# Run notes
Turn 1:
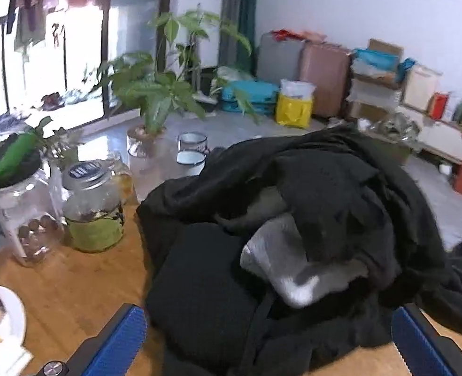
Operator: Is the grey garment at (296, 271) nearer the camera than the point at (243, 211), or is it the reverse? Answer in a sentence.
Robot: The grey garment at (296, 271) sits closer.
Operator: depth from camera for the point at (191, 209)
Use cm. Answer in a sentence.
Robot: That's 36.8 cm.
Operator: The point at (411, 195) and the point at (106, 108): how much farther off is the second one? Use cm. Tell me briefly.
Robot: 190.9 cm farther.
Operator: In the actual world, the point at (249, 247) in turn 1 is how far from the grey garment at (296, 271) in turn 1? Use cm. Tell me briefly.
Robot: approx 4.8 cm
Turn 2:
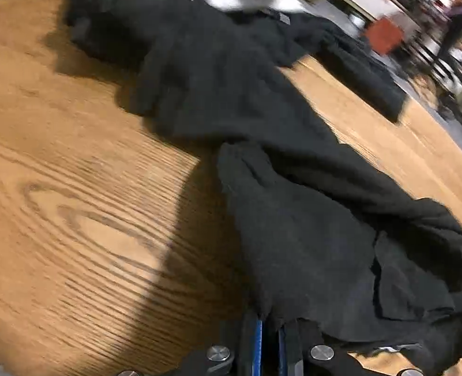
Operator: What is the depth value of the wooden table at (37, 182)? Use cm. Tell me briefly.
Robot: About 17.4 cm.
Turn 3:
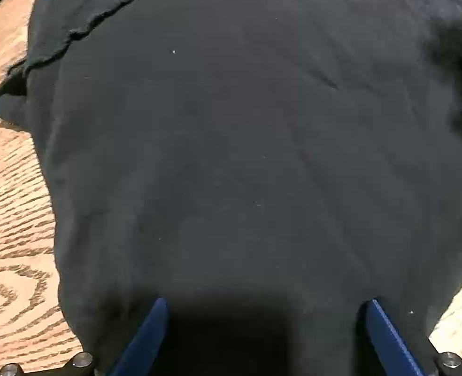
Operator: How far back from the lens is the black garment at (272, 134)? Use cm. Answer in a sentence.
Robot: The depth is 13.0 cm.
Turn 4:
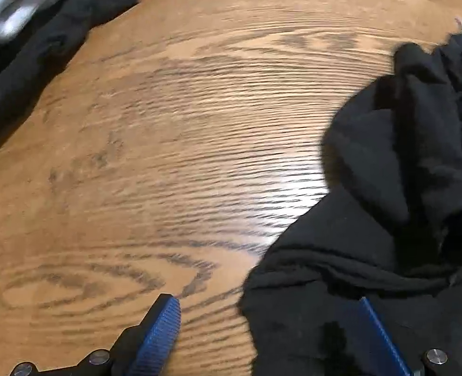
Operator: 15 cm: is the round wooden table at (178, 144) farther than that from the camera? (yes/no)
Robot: Yes
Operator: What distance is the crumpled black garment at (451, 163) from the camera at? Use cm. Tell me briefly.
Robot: 12.6 cm.
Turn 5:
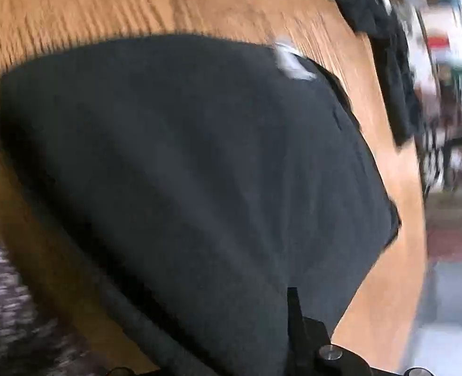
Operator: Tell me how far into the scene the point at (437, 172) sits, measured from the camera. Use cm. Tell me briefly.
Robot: Estimated at 202.8 cm.
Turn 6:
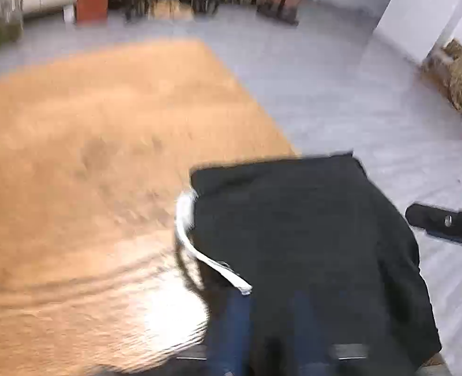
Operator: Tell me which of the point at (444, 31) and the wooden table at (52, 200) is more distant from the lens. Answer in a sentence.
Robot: The point at (444, 31) sits farther back.
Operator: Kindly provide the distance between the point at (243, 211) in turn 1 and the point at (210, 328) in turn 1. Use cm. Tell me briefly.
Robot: About 15.0 cm, straight-line.
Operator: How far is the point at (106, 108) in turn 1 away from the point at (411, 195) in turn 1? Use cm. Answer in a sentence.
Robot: The distance is about 238.2 cm.
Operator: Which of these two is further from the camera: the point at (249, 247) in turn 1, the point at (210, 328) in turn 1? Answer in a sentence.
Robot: The point at (249, 247) in turn 1 is further away.
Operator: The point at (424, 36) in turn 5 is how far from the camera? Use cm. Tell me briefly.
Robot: Looks like 174.3 cm.
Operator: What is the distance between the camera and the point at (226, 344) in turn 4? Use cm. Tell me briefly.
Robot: Approximately 15.1 cm.
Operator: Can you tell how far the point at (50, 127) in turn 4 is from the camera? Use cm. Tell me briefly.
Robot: Looks like 23.0 cm.
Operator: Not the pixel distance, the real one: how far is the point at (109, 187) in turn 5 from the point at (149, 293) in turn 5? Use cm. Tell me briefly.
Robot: 3.2 cm or so.
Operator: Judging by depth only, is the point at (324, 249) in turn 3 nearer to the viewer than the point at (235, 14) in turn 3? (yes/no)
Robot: Yes
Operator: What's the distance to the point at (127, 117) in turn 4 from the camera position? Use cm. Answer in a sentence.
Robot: It's roughly 22.3 cm from the lens.
